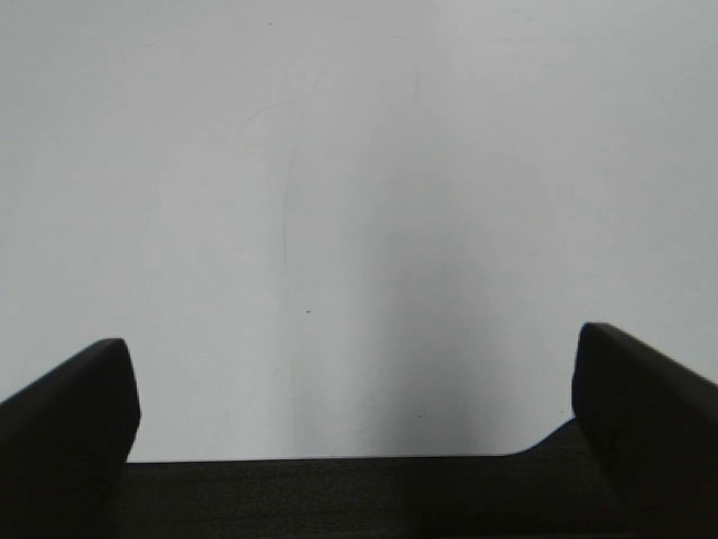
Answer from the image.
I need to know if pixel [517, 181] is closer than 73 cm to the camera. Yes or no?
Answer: yes
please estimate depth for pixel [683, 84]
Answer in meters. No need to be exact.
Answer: Pixel [683, 84] sits about 0.39 m away.
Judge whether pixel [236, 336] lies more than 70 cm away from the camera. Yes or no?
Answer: no
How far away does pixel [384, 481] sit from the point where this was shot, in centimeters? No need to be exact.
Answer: Maybe 32 cm.
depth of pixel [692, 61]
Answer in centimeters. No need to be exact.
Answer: I'd say 40 cm.
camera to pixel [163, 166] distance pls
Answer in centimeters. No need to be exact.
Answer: Approximately 38 cm.
